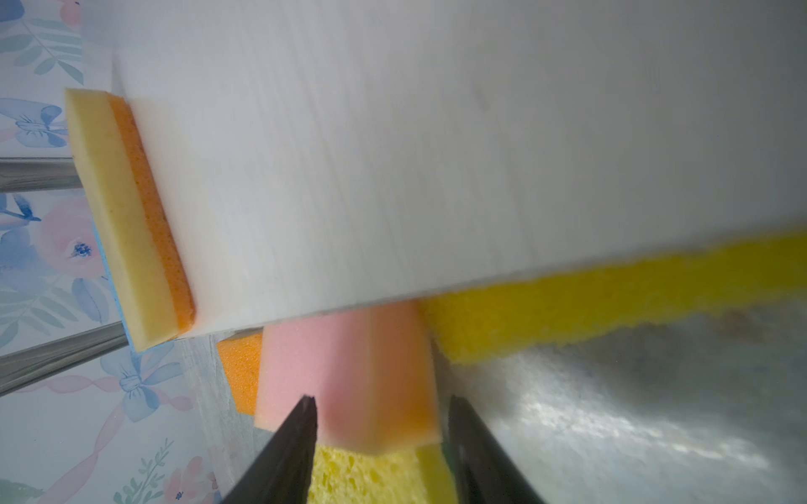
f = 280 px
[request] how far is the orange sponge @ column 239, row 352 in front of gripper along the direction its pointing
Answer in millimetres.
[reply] Estimated 124 millimetres.
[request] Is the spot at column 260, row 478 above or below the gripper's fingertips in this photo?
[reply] In the photo, the spot at column 260, row 478 is below the gripper's fingertips.
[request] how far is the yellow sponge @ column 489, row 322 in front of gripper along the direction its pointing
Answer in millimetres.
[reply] Estimated 10 millimetres.
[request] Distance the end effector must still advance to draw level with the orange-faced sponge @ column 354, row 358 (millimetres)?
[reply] About 6 millimetres, forward only.
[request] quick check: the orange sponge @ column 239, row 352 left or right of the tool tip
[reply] Hmm, left.
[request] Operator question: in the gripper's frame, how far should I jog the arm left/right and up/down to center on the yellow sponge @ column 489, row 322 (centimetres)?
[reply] Shift 3.5 centimetres right and 2.8 centimetres up.
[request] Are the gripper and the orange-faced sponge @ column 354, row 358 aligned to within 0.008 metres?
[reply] No
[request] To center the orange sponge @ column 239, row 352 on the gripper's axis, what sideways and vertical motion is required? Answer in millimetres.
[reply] You'd move 122 millimetres left and 98 millimetres down.
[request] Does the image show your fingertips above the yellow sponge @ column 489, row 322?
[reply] No.
